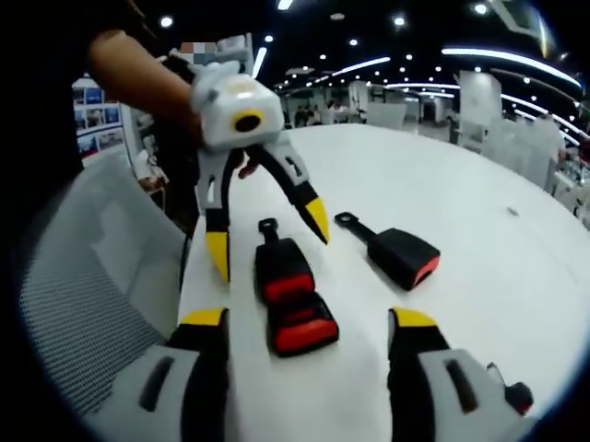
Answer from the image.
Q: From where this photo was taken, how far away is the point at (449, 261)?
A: Maybe 0.182 meters.
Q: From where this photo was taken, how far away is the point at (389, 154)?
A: Maybe 0.583 meters.
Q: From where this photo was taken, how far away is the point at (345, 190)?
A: Maybe 0.367 meters.
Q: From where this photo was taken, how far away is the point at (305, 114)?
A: Maybe 4.789 meters.
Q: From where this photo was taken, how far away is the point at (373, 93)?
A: Maybe 4.661 meters.
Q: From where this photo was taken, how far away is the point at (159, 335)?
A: Maybe 0.129 meters.
